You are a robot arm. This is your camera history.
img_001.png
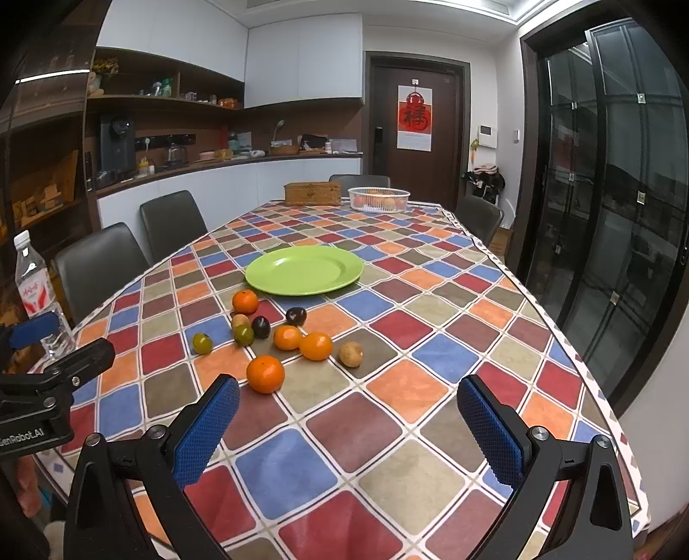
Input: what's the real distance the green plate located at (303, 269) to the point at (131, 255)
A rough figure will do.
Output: Looks like 78 centimetres.
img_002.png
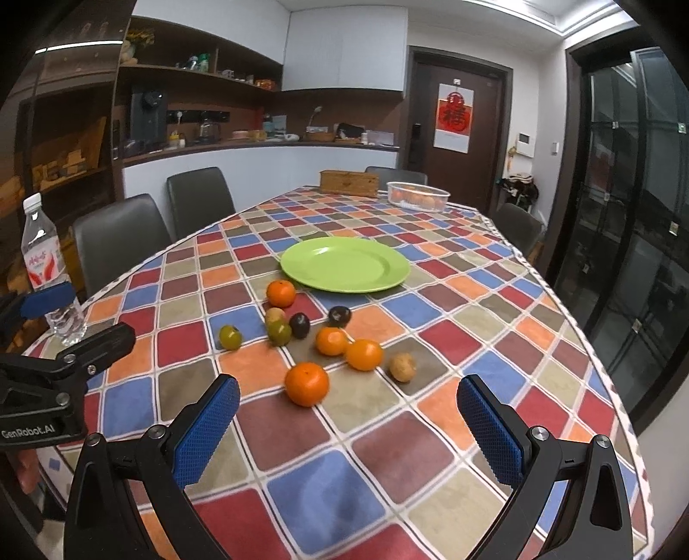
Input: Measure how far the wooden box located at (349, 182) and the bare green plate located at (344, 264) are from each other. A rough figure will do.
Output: Straight line: 73 centimetres.
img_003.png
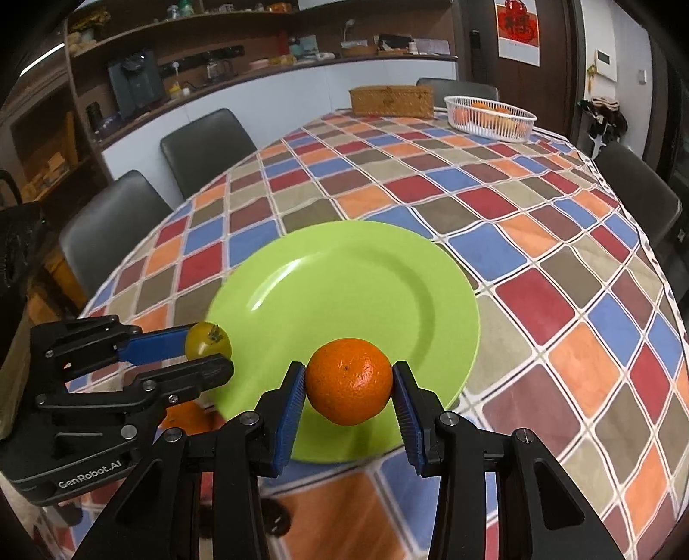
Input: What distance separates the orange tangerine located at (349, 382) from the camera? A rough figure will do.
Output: Its depth is about 10 centimetres.
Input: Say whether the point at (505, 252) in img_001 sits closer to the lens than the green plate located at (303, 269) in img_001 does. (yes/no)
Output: No.
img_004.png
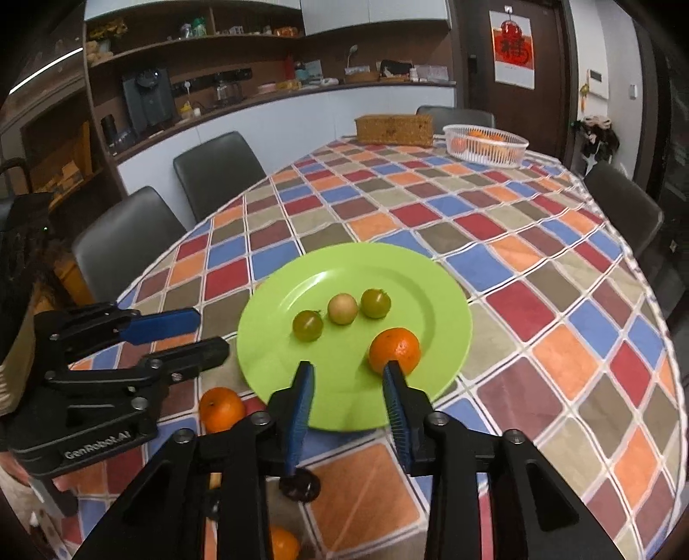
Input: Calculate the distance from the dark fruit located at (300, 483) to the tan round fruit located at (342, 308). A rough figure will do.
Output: roughly 15 centimetres
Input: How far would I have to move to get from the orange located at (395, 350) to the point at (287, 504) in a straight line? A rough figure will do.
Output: It comes to 14 centimetres.
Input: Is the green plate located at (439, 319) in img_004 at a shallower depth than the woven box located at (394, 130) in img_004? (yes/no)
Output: Yes.
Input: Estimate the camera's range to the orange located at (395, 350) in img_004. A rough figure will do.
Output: Close to 19 centimetres.
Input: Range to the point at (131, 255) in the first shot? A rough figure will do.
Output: About 75 centimetres from the camera.
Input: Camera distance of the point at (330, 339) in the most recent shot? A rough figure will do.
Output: The point at (330, 339) in the most recent shot sits about 24 centimetres away.
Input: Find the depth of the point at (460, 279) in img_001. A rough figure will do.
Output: The depth is 50 centimetres.
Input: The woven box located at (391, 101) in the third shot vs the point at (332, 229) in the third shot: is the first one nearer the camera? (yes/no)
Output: No.
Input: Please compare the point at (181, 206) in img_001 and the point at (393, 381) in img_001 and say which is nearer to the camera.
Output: It's the point at (393, 381) in img_001.
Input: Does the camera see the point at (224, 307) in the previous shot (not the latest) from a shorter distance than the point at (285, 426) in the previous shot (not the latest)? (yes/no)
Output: No.
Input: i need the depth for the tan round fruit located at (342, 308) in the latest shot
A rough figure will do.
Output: About 24 centimetres from the camera.
